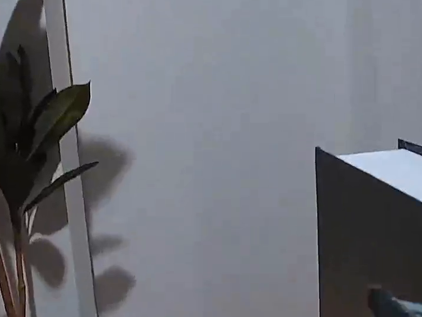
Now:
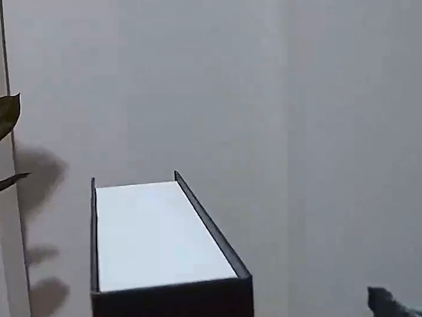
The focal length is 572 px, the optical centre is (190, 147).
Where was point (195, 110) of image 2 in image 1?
[260, 97]
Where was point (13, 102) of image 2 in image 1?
[82, 91]
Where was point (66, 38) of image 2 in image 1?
[129, 26]
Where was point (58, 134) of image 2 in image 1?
[124, 123]
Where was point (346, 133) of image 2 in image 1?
[418, 117]
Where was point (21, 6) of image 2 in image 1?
out of view
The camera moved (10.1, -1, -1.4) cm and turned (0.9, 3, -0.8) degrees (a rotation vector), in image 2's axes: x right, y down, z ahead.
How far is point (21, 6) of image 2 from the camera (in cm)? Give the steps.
Same point in image 1: out of view, so can't triangulate
Depth by eye ≈ 158.0 cm
